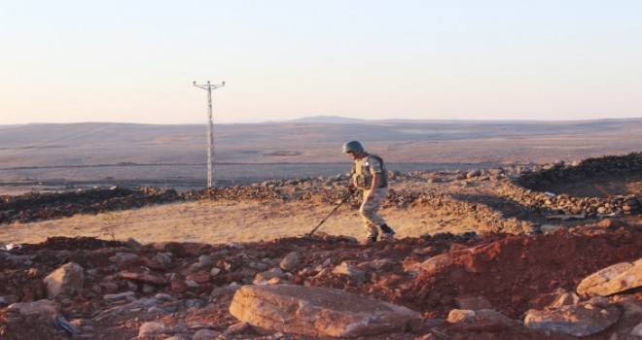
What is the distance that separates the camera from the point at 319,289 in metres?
5.99

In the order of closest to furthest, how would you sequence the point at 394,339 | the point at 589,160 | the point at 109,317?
the point at 394,339 < the point at 109,317 < the point at 589,160

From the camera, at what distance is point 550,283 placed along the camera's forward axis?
20.6 feet

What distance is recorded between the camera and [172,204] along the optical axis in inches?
822

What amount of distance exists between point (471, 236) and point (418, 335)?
5353mm

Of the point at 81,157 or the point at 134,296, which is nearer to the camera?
the point at 134,296

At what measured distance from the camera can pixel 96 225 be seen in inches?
707

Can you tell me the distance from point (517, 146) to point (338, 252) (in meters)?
61.0

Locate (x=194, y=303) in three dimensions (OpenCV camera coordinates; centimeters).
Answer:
(-113, 119, 698)

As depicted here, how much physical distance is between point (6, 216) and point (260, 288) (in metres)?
15.2

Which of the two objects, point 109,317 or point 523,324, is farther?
point 109,317

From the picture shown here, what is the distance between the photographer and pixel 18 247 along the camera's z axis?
415 inches

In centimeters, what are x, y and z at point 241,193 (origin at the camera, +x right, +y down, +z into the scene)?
(-210, 63, 2080)

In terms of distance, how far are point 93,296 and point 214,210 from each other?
11.7m

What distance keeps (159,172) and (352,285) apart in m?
40.6

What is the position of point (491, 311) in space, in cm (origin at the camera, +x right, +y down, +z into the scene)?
(119, 99, 548)

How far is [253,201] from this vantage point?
65.7ft

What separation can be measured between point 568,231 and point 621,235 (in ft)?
2.08

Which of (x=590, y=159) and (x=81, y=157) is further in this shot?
(x=81, y=157)

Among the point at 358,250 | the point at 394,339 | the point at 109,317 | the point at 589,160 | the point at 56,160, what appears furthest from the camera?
the point at 56,160

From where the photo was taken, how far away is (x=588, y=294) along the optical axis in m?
5.79

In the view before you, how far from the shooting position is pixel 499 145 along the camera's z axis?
6912cm

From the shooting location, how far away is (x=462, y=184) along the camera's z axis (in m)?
19.5
